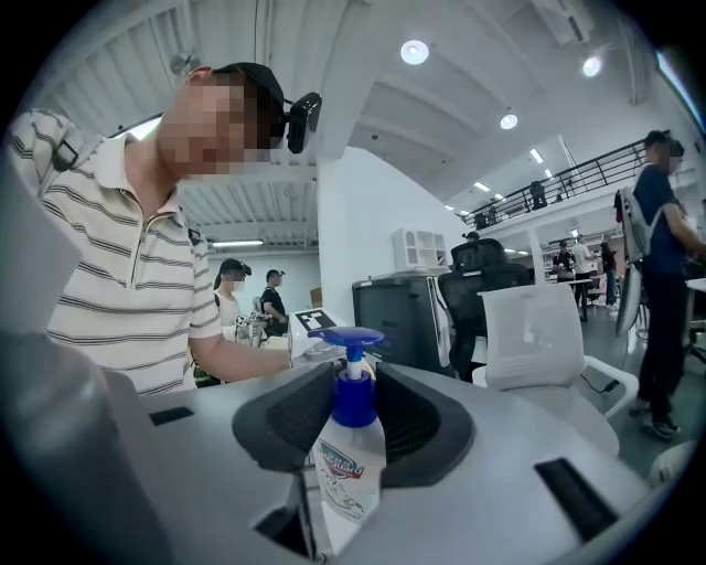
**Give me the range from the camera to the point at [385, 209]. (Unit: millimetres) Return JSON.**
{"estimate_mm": 2609}

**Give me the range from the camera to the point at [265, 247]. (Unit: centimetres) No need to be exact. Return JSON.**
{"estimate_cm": 405}

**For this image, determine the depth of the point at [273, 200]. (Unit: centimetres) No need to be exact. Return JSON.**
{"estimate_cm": 252}

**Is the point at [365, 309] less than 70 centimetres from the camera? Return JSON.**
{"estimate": false}

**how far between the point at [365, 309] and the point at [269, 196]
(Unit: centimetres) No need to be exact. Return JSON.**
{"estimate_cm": 245}

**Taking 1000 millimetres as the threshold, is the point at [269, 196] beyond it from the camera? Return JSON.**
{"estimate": true}

